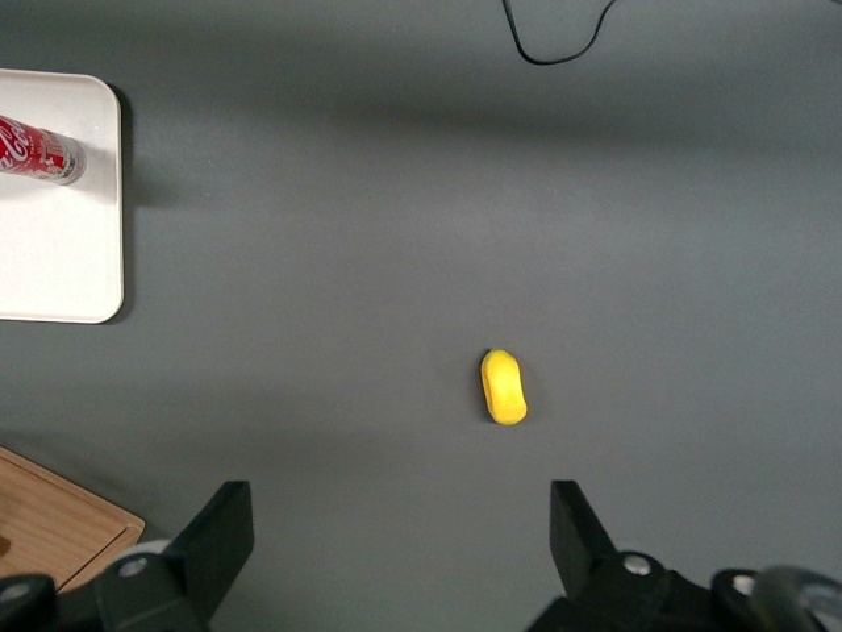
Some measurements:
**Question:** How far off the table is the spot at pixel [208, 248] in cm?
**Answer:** 0.0

